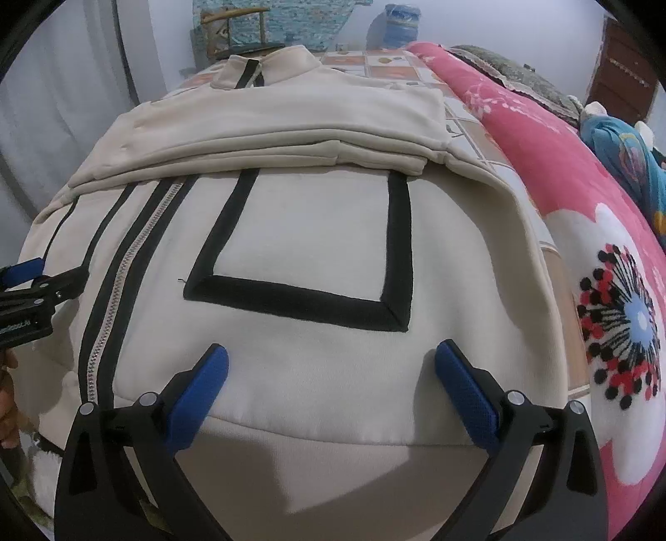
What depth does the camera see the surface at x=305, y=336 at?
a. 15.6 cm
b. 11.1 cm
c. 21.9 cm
b. 11.1 cm
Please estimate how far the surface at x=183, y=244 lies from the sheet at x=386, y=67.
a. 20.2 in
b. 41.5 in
a. 20.2 in
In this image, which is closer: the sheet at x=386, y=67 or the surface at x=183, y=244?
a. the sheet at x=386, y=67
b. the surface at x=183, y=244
b. the surface at x=183, y=244
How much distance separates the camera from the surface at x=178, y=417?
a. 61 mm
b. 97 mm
a. 61 mm
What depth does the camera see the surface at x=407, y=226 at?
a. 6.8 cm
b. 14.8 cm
b. 14.8 cm
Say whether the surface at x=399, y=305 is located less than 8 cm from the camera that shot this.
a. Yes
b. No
b. No
